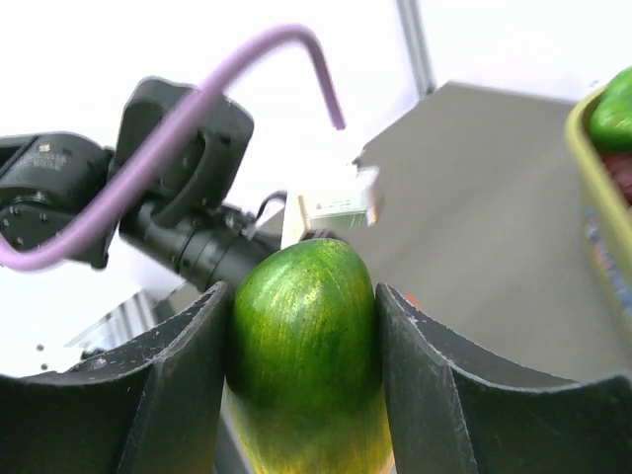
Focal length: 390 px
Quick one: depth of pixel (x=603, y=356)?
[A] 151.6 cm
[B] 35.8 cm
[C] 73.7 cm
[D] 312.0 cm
B
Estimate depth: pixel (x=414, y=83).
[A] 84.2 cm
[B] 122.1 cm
A
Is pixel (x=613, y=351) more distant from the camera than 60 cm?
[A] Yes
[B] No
B
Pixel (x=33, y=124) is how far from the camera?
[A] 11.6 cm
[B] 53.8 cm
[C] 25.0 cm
B
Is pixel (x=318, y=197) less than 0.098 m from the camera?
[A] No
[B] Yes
A
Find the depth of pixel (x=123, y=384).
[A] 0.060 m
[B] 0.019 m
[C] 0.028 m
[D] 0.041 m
A
